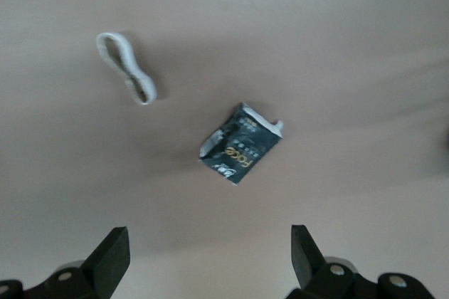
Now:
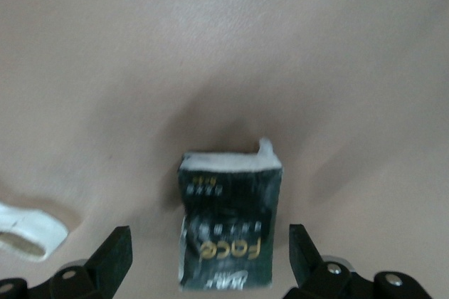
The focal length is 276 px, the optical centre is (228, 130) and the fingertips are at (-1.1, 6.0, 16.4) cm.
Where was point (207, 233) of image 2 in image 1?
[235, 144]
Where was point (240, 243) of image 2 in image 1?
[244, 157]
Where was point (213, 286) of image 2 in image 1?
[217, 168]
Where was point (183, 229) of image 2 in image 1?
[219, 135]
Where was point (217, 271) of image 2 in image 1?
[224, 163]
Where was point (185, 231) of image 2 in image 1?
[221, 137]
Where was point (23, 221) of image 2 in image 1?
[144, 79]
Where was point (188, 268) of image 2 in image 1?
[211, 154]
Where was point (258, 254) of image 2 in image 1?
[245, 167]
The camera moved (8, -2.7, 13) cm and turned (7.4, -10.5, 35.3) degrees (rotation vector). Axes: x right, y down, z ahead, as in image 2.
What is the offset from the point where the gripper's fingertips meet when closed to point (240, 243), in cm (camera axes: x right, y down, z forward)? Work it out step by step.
In image 1: (244, 157)
Lens distortion: small
With the camera's turn undone = (244, 157) rotated by (-7.4, 10.5, -35.3) degrees = (318, 162)
Parallax in y = 162 - 243 = -81 px
Pixels from centre = 162 - 130 = 32 px
Depth = (focal length × move down - pixels from centre × move ahead) / parallax = (276 × (-2.7) - 32 × 13) / (-81) = (-745.2 - 416) / (-81) = -1161.2 / (-81) = 14.3 cm
Right of the camera = (x - centre x) × depth / focal length = (240 - 228) × 14.3 / 276 = 0.6 cm
Down from the camera = (y - centre y) × depth / focal length = (243 - 130) × 14.3 / 276 = 5.9 cm
From the fingertips = (right, down, depth) - fingertips = (0.6, 5.9, 14.3) - (-1.1, 6.0, 16.4) = (1.7, -0.1, -2.1) cm
Would the fingertips close on that exact spot? yes
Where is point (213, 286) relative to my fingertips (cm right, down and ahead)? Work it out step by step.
In image 1: (217, 168)
Lens distortion: small
With the camera's turn undone = (217, 168) rotated by (-7.4, 10.5, -35.3) degrees = (301, 188)
Parallax in y = 188 - 286 = -98 px
Pixels from centre = 188 - 130 = 58 px
Depth = (focal length × move down - pixels from centre × move ahead) / parallax = (276 × (-2.7) - 58 × 13) / (-98) = (-745.2 - 754) / (-98) = -1499.2 / (-98) = 15.3 cm
Right of the camera = (x - centre x) × depth / focal length = (213 - 228) × 15.3 / 276 = -0.8 cm
Down from the camera = (y - centre y) × depth / focal length = (286 - 130) × 15.3 / 276 = 8.6 cm
From the fingertips = (right, down, depth) - fingertips = (-0.8, 8.6, 15.3) - (-1.1, 6.0, 16.4) = (0.3, 2.6, -1.1) cm
Would the fingertips close on that exact spot? no
